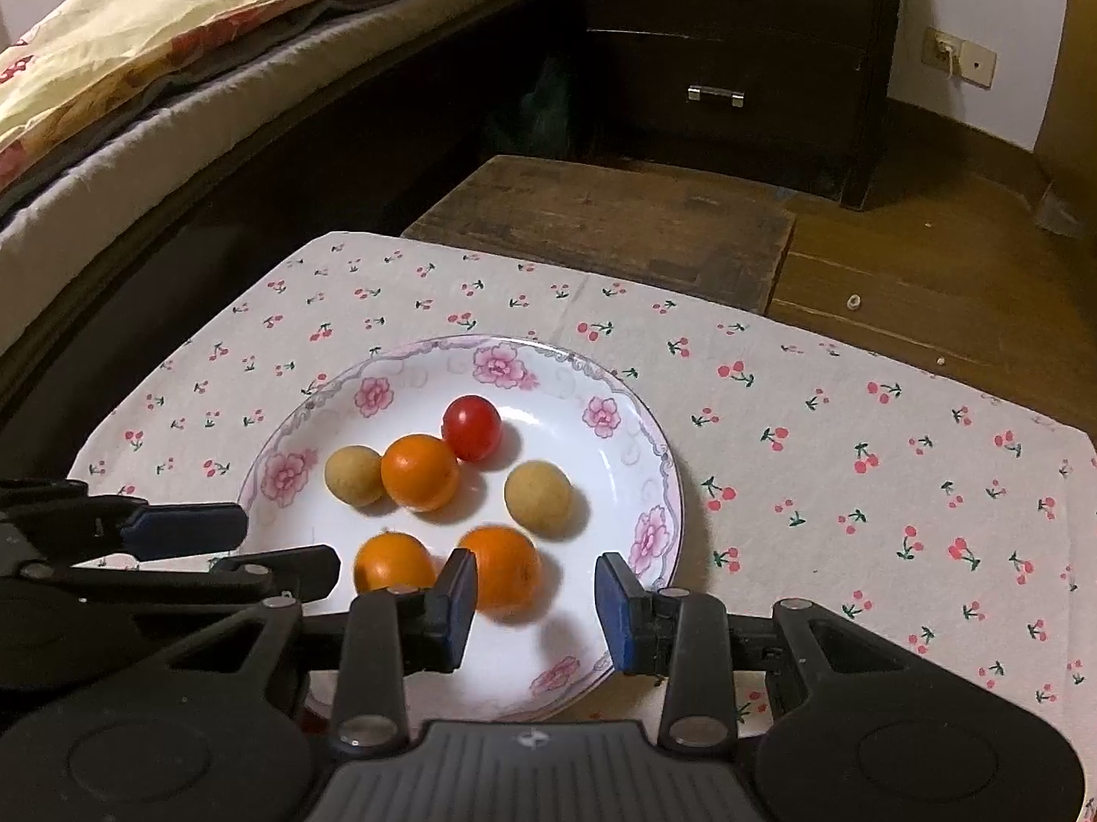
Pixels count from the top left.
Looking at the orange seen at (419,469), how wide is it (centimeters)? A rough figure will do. ~3 centimeters.
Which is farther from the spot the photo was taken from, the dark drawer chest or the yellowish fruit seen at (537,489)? The dark drawer chest.
